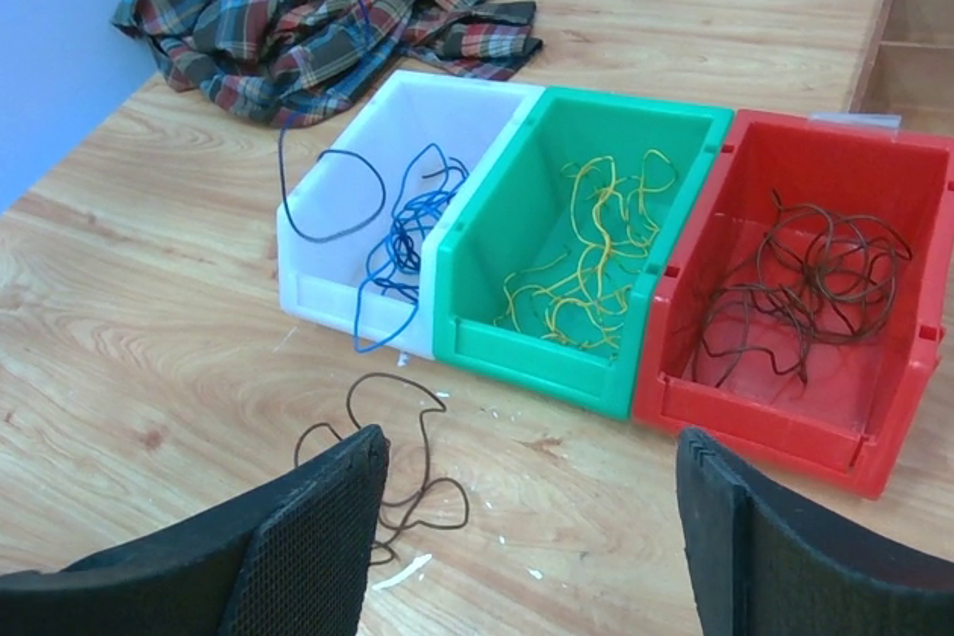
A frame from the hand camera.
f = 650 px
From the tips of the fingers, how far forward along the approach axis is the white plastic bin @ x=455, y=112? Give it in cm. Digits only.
33.7
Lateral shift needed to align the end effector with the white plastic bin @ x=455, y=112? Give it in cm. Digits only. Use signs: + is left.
6.7
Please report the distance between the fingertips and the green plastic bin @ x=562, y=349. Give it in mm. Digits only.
192
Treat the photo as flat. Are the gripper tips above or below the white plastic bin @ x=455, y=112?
below
